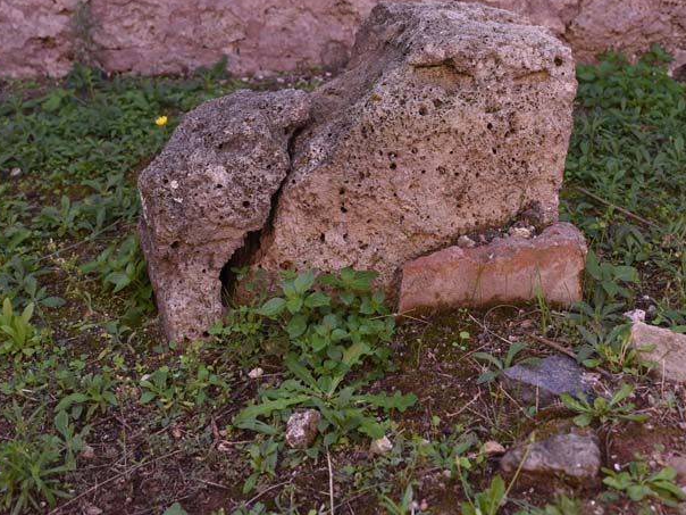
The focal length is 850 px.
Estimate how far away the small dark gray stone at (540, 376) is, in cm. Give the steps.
Endpoints: (503, 386), (585, 372)
Physical size ≈ 20.9 cm
Size in the image = √((585 − 503)² + (386 − 372)²) = 83 px
Distance = focal length × physical size / size in the image = 850 × 20.9 / 83 = 214.0 cm
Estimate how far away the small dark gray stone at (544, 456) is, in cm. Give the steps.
Endpoints: (505, 453), (601, 464)
Physical size ≈ 21.3 cm
Size in the image = √((601 − 505)² + (464 − 453)²) = 97 px
Distance = focal length × physical size / size in the image = 850 × 21.3 / 97 = 186.6 cm
